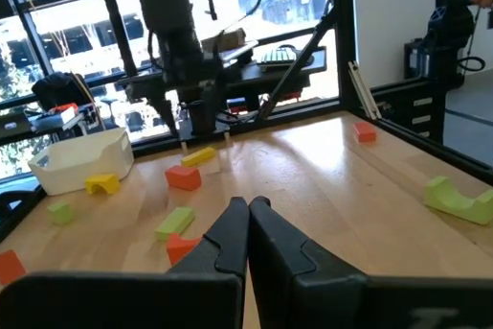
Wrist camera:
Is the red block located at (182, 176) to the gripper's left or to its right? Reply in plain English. Horizontally, the red block located at (182, 176) is offset from the gripper to the left.
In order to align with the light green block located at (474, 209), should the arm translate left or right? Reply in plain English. The side of the gripper that the light green block located at (474, 209) is on is the right.
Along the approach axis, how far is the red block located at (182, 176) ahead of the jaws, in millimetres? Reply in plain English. The forward offset of the red block located at (182, 176) from the gripper's fingertips along the approach axis is 411mm.
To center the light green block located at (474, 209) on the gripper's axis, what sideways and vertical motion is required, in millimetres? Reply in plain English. The sideways and vertical offset from the gripper's axis to the light green block located at (474, 209) is 260mm right and 105mm down.
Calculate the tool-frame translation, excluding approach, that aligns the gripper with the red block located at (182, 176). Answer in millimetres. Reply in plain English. In the gripper's own frame, pointing the fingers straight at the red block located at (182, 176) calls for a shift of 75mm left and 159mm down.
